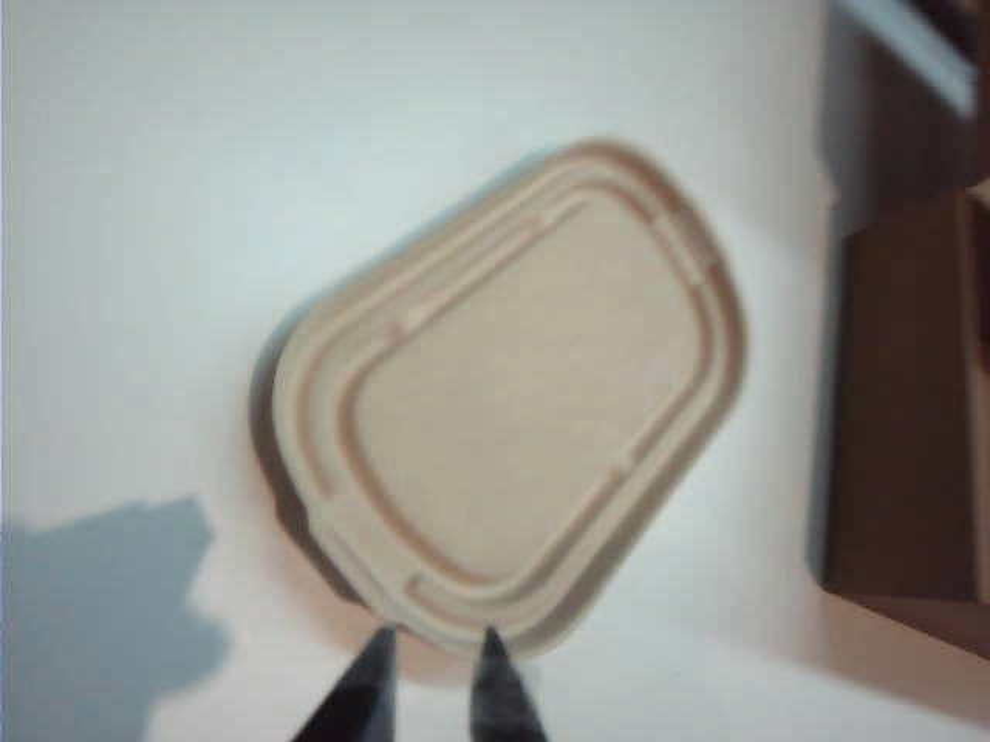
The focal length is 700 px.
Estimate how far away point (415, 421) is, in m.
0.214
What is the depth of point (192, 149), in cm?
20.0
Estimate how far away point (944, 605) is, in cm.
27.2
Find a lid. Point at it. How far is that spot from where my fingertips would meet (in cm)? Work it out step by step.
Where the fingertips would meet: pixel (439, 654), depth ≈ 9.5 cm
Lid: pixel (492, 405), depth ≈ 23.0 cm
Forward = object depth - fingertip depth = 23.0 - 9.5 = 13.5 cm
Right of the fingertips ≈ 0.4 cm
Down from the fingertips ≈ -2.7 cm
Total distance = sqrt(forward^2 + right^2 + down^2) = sqrt(13.5^2 + 0.4^2 + (-2.7)^2) = 13.8 cm
